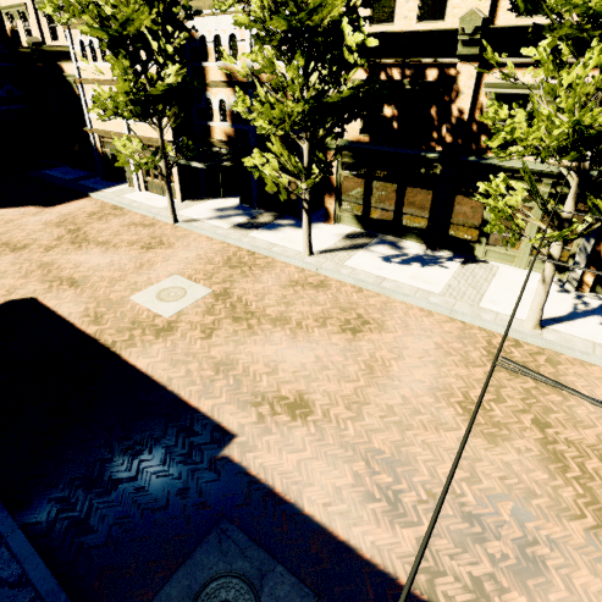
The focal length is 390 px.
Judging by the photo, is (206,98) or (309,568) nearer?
(309,568)

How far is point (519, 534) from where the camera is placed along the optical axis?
24.3ft

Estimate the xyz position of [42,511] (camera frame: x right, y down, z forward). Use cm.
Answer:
(-482, 386, 739)

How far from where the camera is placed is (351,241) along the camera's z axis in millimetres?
17245

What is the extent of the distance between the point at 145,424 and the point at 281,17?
1080 centimetres

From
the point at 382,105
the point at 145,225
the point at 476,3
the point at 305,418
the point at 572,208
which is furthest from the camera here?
the point at 145,225

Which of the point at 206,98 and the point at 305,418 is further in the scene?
the point at 206,98

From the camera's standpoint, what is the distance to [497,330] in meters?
12.2

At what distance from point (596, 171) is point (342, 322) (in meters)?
9.23

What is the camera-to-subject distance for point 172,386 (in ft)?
32.9

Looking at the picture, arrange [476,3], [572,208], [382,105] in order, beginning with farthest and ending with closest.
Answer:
[382,105] > [476,3] > [572,208]

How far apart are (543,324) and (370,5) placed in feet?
37.2

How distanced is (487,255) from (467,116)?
5360 mm

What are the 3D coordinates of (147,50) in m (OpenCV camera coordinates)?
(-5.85, -9.53, 13.76)

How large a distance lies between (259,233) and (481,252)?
368 inches

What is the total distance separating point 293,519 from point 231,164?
57.7 feet

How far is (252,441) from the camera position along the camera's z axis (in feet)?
28.8

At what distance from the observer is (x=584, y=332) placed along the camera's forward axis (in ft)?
39.5

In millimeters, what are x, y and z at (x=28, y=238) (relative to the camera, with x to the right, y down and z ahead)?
(-12739, -2941, 17415)

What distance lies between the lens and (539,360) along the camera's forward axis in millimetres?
11184

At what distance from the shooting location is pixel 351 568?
6.86 metres

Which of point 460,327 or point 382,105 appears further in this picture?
point 382,105

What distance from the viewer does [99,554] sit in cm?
684
